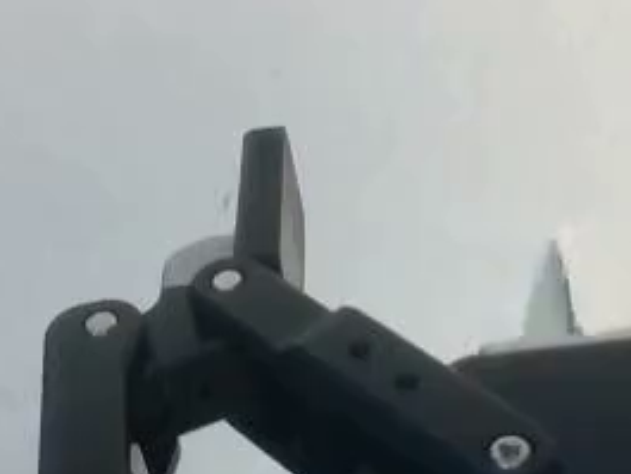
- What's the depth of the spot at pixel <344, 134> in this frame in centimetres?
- ~64.2 centimetres.
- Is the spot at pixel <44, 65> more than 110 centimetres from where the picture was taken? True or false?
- False.
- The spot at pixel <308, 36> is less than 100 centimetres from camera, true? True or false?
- True.
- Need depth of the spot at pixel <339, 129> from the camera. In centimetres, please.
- ~64.0 centimetres.
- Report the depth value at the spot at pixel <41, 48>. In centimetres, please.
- ~61.1 centimetres.
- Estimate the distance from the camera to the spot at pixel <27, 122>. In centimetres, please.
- ~63.9 centimetres.
